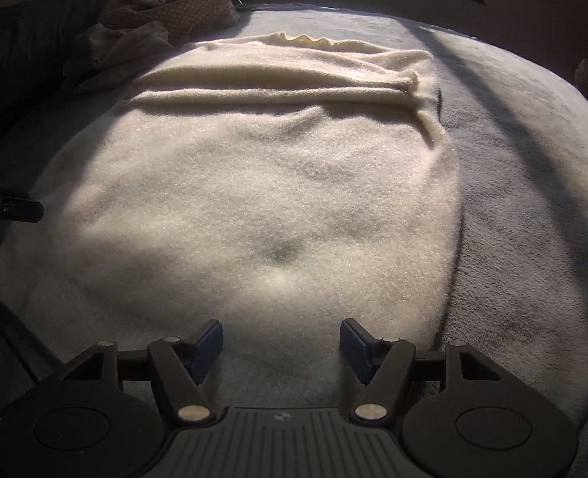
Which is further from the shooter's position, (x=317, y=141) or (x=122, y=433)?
(x=317, y=141)

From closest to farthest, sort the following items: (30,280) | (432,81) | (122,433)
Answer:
(122,433), (30,280), (432,81)

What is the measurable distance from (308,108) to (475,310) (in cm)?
24.4

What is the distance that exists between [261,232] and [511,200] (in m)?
0.24

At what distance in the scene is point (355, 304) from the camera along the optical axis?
0.582 feet

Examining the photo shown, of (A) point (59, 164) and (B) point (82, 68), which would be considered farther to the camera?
(B) point (82, 68)

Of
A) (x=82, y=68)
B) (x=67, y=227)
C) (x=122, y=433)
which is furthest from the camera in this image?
(x=82, y=68)

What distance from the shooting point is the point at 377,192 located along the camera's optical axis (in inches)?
9.06

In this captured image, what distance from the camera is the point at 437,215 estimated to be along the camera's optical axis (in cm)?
20.5

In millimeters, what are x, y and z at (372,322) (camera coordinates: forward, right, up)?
(169, 46, -48)

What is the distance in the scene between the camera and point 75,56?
473mm

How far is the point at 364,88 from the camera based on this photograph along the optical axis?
29.9 centimetres

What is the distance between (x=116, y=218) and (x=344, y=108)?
25.0 centimetres

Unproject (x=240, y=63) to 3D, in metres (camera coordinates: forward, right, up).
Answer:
(0.332, -0.065, 0.221)

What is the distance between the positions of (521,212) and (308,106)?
0.24m

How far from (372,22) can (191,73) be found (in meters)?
0.61

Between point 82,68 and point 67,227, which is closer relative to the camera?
point 67,227

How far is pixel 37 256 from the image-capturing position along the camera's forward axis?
0.674 feet

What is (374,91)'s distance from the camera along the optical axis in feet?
0.97

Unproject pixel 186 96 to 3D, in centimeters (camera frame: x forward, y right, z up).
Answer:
(32.6, -12.8, 17.5)

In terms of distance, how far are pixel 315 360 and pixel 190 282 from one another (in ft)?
0.31

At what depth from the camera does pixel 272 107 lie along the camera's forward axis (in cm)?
31.2

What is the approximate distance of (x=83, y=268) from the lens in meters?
0.20
